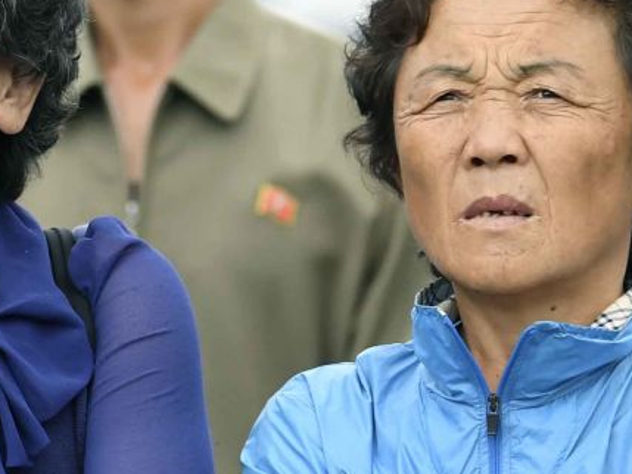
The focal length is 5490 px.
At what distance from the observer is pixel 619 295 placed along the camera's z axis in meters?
6.92

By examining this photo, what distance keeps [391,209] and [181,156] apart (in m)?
0.40

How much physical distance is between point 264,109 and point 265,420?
245 cm

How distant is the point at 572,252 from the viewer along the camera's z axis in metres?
6.67

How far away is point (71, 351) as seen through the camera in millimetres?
6661

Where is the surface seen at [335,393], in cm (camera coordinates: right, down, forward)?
(2, 20, 682)

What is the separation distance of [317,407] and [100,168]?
2.47 m

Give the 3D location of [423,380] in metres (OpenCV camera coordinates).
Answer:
(0.13, 0.18, 6.74)

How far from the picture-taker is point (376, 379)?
269 inches

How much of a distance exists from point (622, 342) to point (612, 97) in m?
0.34

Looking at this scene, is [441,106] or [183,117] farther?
[183,117]

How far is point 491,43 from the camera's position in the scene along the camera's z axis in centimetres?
672

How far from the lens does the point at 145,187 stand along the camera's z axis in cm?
915

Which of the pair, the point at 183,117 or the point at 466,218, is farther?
the point at 183,117

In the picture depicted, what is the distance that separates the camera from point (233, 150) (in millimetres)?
9143

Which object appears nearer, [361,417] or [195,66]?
[361,417]

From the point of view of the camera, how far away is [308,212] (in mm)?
8980

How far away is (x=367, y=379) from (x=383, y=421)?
16cm

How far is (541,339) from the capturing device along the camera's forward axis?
6535mm

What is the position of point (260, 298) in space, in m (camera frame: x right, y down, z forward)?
(-0.09, 0.10, 8.84)

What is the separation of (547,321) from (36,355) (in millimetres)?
616
